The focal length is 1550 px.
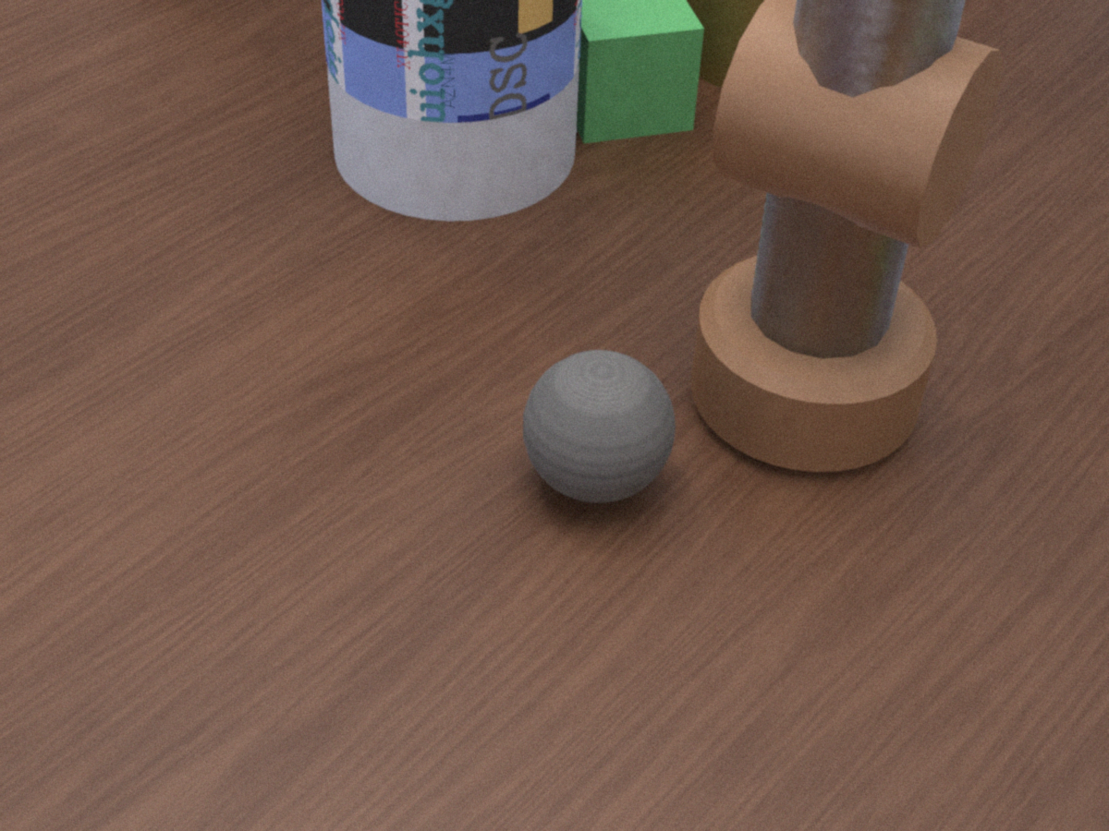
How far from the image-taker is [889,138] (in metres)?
0.378

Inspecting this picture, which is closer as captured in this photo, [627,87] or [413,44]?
[413,44]

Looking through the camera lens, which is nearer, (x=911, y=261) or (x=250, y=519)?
(x=250, y=519)

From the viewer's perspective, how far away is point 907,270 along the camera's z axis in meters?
0.526

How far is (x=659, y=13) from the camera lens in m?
0.561

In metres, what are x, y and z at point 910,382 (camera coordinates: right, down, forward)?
(0.100, -0.009, 0.438)

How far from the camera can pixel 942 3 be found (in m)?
0.366

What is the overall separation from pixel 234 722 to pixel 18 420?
0.132 m

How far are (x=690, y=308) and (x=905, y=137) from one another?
141 mm

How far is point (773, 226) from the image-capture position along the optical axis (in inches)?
16.64

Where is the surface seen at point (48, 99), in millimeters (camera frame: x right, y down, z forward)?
(-191, -119, 586)

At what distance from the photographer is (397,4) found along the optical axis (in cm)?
48.3

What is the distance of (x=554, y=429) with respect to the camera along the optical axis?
418mm

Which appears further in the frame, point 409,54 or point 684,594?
point 409,54

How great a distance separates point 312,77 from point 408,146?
0.338 feet

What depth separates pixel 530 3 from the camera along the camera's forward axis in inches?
19.29

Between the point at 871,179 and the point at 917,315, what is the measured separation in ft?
0.263

